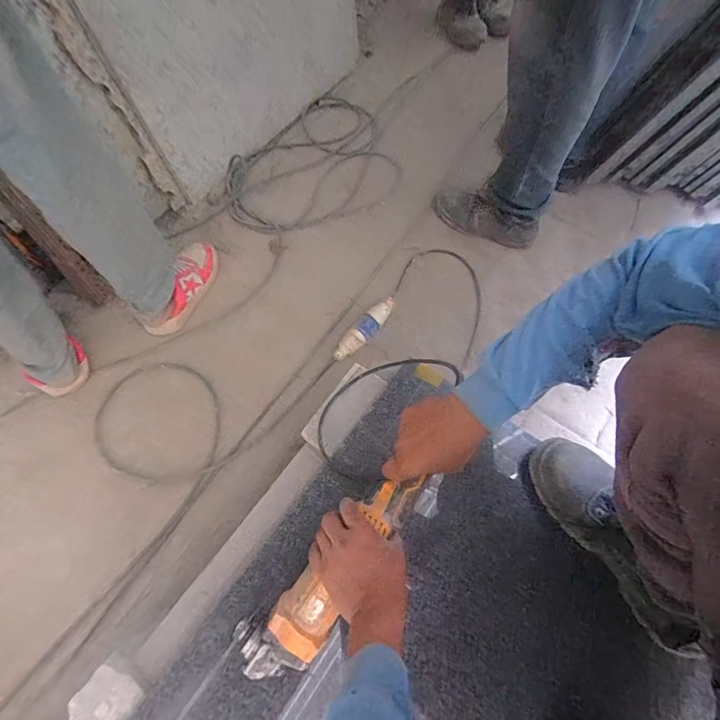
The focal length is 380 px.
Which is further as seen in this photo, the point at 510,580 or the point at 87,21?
the point at 87,21

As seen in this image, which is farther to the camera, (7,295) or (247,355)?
(247,355)

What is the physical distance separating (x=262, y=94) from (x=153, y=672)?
1362mm

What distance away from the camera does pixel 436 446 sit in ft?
1.392

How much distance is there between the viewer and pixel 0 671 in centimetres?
65.0

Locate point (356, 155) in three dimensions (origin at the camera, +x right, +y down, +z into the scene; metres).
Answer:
(-0.010, -0.663, 1.228)

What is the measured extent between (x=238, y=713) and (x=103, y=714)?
0.180m

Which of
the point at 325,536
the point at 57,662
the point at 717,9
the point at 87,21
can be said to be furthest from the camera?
the point at 717,9

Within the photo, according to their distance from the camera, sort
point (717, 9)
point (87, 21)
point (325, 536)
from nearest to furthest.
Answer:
point (325, 536) → point (87, 21) → point (717, 9)

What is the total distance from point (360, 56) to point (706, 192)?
49.13 inches

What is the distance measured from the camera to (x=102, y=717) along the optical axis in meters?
0.489

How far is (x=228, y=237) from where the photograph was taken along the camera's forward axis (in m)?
1.061

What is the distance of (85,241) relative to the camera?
614mm

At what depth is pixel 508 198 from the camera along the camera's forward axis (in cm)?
94.5

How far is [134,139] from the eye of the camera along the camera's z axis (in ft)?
3.020

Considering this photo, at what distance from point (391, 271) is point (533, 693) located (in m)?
0.872

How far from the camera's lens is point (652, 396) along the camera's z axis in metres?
0.257

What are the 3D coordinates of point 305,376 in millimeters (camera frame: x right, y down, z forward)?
(-124, 38, 872)

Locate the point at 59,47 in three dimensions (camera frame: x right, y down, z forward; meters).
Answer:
(-0.580, -0.604, 0.733)

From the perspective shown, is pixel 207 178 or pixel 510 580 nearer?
pixel 510 580

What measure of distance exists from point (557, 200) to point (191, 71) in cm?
105.0

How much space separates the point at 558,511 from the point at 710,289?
0.393m

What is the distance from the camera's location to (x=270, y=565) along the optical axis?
543 millimetres
